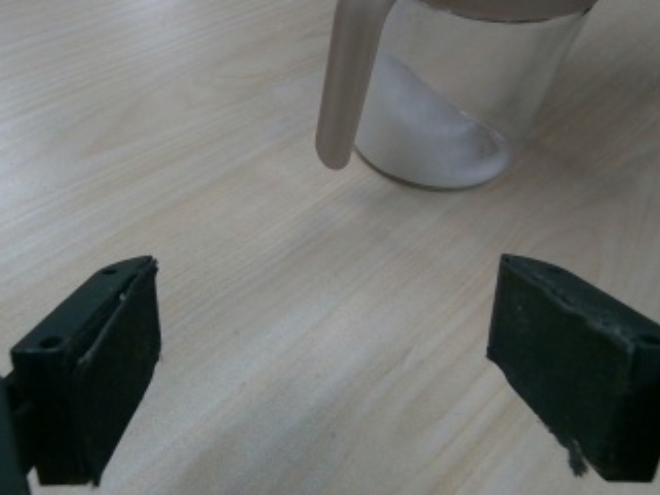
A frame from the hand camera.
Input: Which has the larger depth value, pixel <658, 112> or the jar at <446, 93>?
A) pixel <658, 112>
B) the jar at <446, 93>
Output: A
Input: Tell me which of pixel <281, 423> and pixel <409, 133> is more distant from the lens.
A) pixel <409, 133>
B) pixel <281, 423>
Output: A
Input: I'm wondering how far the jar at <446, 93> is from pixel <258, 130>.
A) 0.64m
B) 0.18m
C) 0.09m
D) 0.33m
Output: C
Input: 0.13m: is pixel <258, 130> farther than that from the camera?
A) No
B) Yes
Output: B
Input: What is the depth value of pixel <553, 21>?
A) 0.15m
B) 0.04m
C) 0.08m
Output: A
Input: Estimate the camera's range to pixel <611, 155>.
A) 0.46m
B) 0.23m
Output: B
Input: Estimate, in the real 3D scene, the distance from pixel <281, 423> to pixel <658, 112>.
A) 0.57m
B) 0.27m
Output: B
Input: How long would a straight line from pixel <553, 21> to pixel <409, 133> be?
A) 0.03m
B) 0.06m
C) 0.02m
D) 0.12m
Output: B
